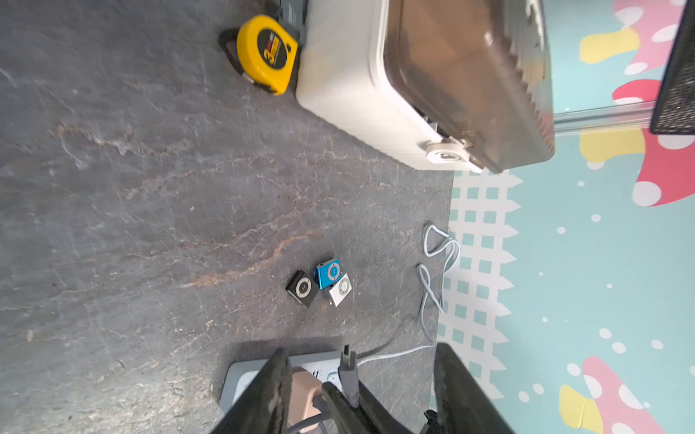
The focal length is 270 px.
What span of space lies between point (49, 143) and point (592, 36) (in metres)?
0.63

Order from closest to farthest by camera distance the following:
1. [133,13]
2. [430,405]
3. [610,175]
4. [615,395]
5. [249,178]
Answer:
[133,13], [249,178], [615,395], [610,175], [430,405]

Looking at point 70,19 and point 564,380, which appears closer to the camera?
point 70,19

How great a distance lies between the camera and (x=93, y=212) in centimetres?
19.9

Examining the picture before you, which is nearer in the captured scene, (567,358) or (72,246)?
(72,246)

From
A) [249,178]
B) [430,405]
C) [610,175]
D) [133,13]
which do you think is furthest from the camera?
[430,405]

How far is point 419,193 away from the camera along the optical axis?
56.8cm

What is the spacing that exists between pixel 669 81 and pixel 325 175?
373mm

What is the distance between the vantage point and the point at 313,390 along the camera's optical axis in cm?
27.1

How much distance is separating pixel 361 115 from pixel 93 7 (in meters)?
0.22

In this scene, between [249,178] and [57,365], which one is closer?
[57,365]

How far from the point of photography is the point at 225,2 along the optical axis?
25.4 centimetres

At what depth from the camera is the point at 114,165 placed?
0.21 metres

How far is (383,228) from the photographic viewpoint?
1.560 feet

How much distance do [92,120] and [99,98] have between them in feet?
0.05

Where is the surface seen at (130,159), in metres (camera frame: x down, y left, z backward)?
(-0.042, 0.167, -0.213)

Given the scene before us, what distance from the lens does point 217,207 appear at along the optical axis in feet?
0.86

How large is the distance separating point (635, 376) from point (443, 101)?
62.2 centimetres

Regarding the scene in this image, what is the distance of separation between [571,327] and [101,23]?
0.81 m

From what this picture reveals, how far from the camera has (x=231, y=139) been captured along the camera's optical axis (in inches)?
10.50

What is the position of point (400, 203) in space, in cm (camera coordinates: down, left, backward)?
(-2.5, -10.4, -51.1)

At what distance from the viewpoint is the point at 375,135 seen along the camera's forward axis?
0.35m

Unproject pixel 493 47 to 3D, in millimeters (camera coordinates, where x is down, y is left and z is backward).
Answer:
(-115, -106, -186)
